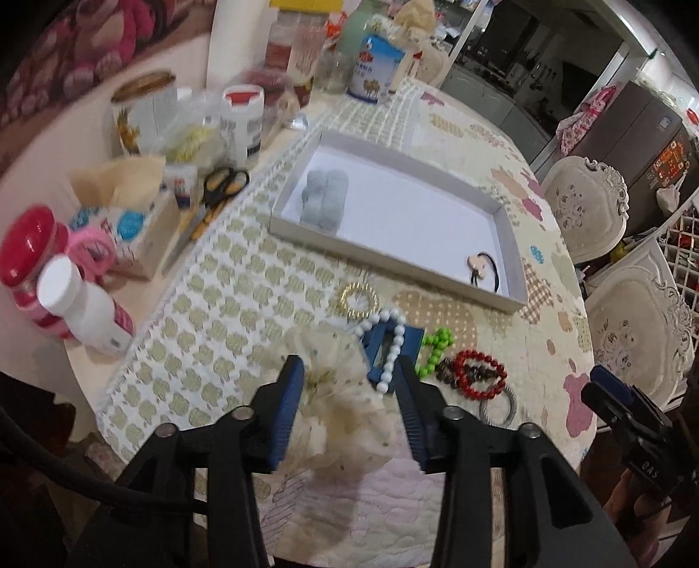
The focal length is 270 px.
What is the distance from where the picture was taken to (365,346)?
8.91 inches

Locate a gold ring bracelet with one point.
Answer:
(359, 298)

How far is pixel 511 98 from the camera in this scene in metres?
2.183

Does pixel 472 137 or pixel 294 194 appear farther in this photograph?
pixel 472 137

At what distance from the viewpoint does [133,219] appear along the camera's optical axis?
18.9cm

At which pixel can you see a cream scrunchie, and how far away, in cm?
[332,393], 18.9 cm

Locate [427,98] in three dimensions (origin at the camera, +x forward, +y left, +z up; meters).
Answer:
(0.679, -0.252, 0.636)

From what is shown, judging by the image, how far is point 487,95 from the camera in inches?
88.97

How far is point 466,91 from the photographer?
2.313 metres

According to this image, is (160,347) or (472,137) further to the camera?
(472,137)

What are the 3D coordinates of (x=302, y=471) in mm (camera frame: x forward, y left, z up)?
(183, 38, -145)

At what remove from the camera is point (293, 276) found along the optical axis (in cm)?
26.2

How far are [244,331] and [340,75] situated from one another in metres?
0.603

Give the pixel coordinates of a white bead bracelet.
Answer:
(387, 350)

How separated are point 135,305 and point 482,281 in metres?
0.414

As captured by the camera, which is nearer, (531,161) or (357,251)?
(357,251)

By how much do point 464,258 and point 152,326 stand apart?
0.377 metres

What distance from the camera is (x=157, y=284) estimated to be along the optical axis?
220 millimetres

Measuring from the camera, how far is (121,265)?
0.192 m

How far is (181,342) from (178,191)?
0.168 m

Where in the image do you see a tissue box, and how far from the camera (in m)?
[136, 227], 0.190 m
